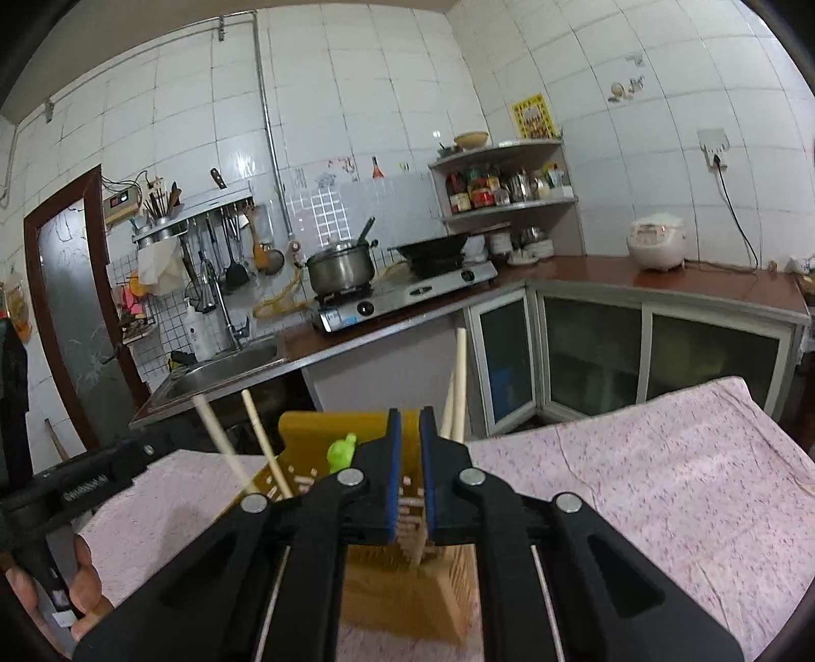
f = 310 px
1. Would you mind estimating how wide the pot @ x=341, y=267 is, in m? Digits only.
0.236
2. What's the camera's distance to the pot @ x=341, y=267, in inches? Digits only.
41.9
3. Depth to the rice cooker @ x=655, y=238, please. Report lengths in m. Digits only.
0.808
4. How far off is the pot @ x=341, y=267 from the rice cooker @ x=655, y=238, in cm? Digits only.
113.6
